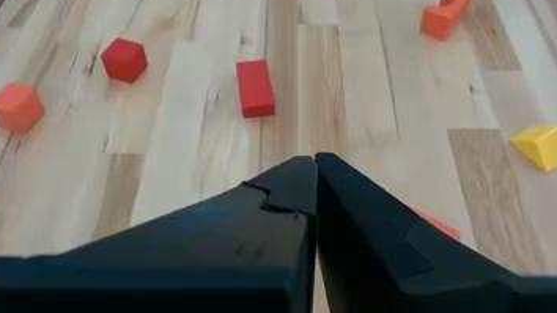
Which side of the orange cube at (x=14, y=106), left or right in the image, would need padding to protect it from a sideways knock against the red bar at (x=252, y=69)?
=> Right.
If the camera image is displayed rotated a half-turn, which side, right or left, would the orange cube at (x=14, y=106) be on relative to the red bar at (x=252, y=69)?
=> Right.
